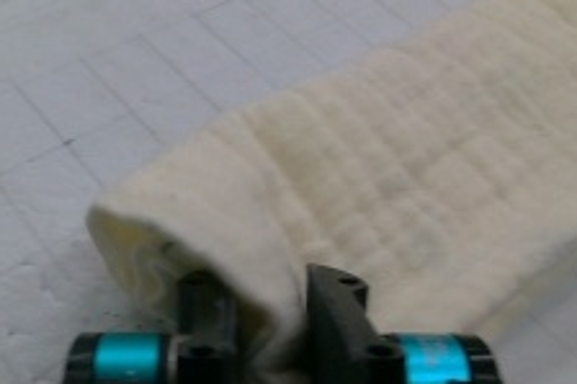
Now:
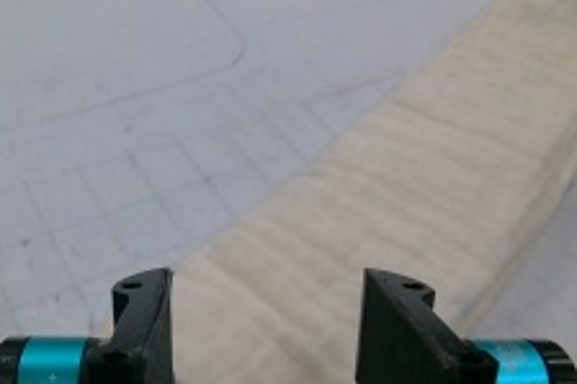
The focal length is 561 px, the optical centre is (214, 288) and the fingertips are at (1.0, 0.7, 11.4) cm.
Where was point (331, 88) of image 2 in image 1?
out of view
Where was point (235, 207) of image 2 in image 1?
[111, 181]
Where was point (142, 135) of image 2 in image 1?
out of view
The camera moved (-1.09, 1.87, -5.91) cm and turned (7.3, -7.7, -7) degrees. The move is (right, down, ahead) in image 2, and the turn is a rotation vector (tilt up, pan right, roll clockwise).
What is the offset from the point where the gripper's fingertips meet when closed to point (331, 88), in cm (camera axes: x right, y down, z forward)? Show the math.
In image 1: out of view, so can't triangulate
Estimated depth ≈ 24.4 cm
Right of the camera = (x − centre x) × depth / focal length = (331 − 214) × 24.4 / 561 = 5.1 cm
Down from the camera = (y − centre y) × depth / focal length = (88 − 288) × 24.4 / 561 = -8.7 cm
Offset = (right, down, depth) − fingertips = (5.1, -8.7, 24.4) − (1.0, 0.7, 11.4) = (4.1, -9.4, 13.0) cm
Between the fingers? no
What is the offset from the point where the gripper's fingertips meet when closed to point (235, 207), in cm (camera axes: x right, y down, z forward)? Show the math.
In image 1: (111, 181)
Lens distortion: small
With the camera's turn undone = (111, 181) rotated by (-7.3, 7.7, 7) degrees = (198, 248)
Shift in y = 248 − 207 = 41 px
Pixels from centre = 248 − 288 = -40 px
Depth = (focal length × move down − pixels from centre × move ahead) / shift = (561 × 1.87 − (-40) × (-5.91)) / 41 = (1049.07 − 236.4) / 41 = 812.67 / 41 = 19.8 cm
Right of the camera = (x − centre x) × depth / focal length = (235 − 214) × 19.8 / 561 = 0.7 cm
Down from the camera = (y − centre y) × depth / focal length = (207 − 288) × 19.8 / 561 = -2.9 cm
Offset = (right, down, depth) − fingertips = (0.7, -2.9, 19.8) − (1.0, 0.7, 11.4) = (-0.3, -3.6, 8.4) cm
Between the fingers? no
